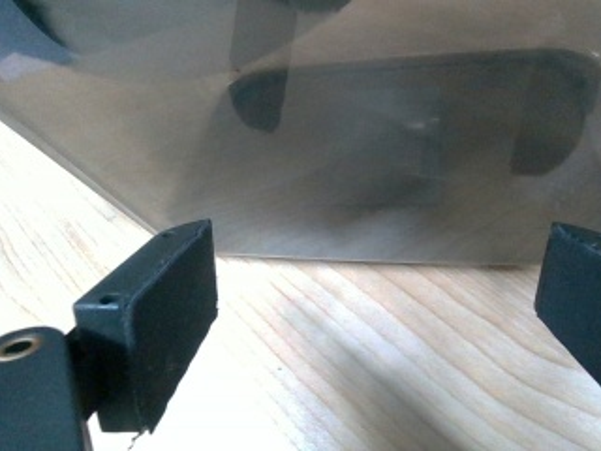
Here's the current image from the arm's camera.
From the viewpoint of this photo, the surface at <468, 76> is 60 millimetres away.
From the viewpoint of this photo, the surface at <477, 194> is 86 millimetres away.
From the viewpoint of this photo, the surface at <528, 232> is 96 millimetres away.
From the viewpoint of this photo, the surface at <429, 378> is 125 millimetres away.
